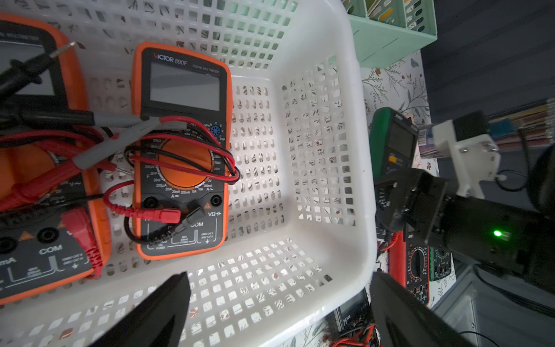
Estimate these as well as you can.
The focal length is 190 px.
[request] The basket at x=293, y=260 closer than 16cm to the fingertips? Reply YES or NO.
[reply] YES
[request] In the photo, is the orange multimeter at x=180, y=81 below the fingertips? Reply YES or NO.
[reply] NO
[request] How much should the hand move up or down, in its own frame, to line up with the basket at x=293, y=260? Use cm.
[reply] 8.4cm down
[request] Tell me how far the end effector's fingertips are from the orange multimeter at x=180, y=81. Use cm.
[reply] 16.9cm
